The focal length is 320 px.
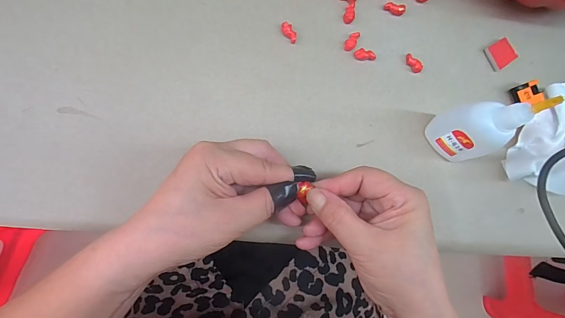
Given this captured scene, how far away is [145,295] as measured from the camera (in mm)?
343

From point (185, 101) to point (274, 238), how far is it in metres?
0.131

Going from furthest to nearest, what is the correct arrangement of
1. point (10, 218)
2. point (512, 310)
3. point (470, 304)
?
1. point (470, 304)
2. point (512, 310)
3. point (10, 218)

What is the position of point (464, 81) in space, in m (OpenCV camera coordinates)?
(0.168, -0.072, 0.297)

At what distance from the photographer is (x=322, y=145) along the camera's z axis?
10.55 inches

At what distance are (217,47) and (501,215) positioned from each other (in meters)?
0.285

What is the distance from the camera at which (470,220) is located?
0.925 feet

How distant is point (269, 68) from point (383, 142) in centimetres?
11.6

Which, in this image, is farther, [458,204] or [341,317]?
[341,317]

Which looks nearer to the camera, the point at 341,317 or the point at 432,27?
the point at 432,27

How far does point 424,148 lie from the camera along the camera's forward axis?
280 millimetres

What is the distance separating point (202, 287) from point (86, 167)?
17.8 centimetres

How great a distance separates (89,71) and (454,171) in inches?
12.23

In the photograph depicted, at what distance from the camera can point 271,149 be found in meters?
0.233

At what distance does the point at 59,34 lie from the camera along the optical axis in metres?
0.247

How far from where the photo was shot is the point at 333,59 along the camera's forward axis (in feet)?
0.912

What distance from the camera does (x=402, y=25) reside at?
0.291 metres

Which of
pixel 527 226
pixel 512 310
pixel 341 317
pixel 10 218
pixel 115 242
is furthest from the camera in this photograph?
pixel 512 310

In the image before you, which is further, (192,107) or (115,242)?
(192,107)

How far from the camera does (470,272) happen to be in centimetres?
118.0

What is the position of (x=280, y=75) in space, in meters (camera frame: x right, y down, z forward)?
(-0.002, -0.070, 0.270)

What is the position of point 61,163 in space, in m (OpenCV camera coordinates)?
(-0.163, 0.003, 0.239)

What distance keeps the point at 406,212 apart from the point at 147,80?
8.45 inches
